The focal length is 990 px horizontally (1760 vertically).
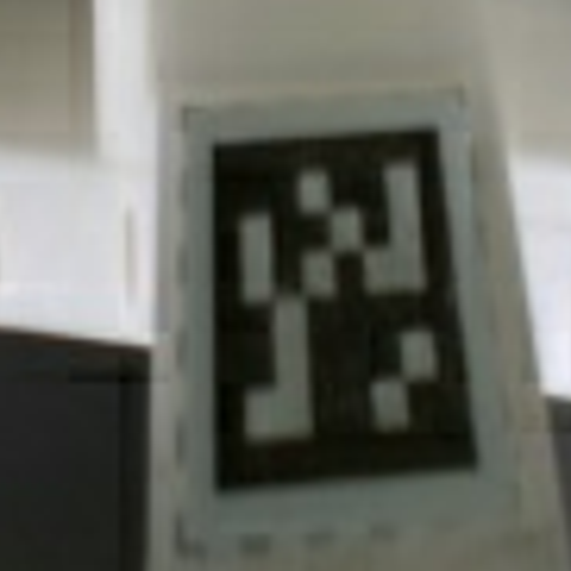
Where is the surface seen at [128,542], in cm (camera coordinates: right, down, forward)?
(-3.6, 3.3, 22.4)

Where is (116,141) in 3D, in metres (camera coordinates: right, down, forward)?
(-0.024, -0.011, 0.138)

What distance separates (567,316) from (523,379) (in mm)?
75

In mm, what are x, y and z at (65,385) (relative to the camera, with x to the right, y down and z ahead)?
(-45, 12, 203)

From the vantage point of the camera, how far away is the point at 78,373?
7.91 inches

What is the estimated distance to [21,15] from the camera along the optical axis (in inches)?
5.79

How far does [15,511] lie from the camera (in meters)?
0.220

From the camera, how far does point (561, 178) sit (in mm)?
135

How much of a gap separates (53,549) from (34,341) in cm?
3.9

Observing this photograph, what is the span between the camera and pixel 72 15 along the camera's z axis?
148 mm

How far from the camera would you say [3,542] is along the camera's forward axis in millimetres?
225

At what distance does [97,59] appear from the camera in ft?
0.437

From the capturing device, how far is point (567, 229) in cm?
13.9

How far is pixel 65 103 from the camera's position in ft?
0.462
